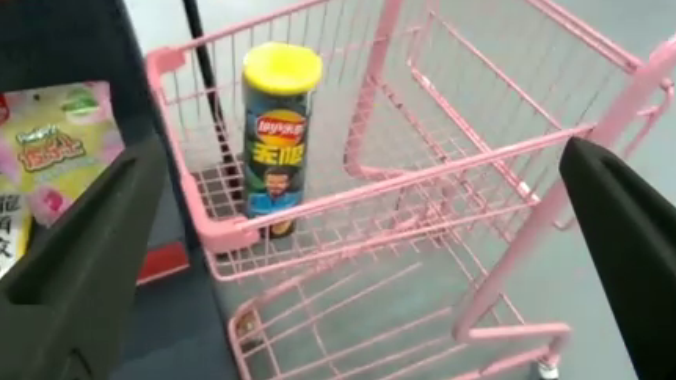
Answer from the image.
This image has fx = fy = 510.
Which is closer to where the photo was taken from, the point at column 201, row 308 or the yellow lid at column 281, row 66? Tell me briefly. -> The yellow lid at column 281, row 66 is in front.
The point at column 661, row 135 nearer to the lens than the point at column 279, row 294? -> no
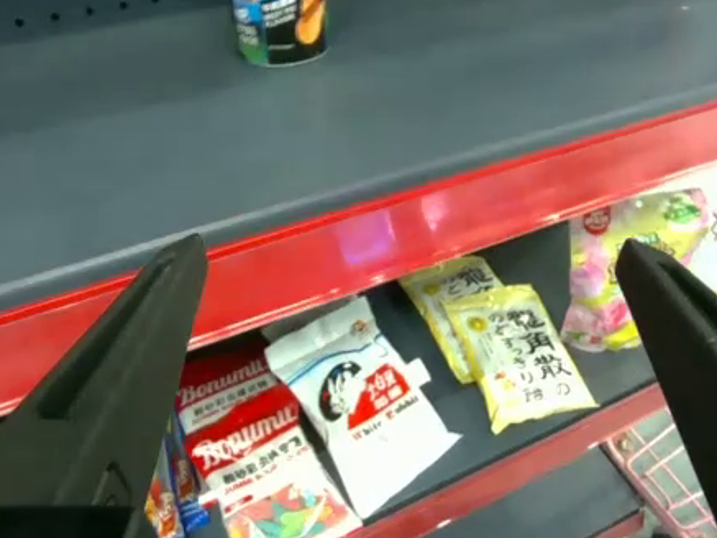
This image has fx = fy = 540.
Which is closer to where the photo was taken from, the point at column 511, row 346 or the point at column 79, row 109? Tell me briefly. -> The point at column 79, row 109 is in front.
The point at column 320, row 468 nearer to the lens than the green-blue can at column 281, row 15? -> no
